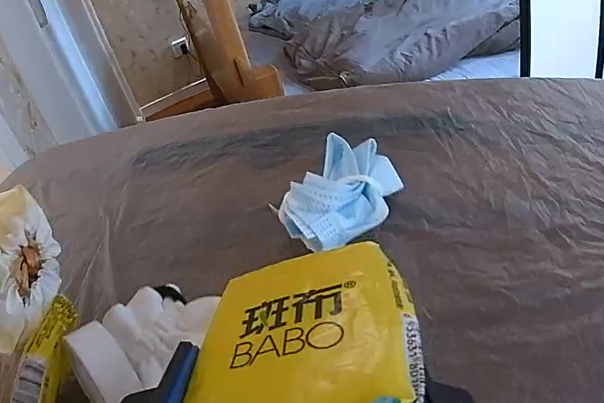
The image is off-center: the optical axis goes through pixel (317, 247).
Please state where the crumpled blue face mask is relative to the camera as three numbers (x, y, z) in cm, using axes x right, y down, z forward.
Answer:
(2.1, -2.6, 22.1)
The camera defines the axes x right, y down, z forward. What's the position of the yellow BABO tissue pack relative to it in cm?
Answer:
(0.1, 2.2, 9.9)
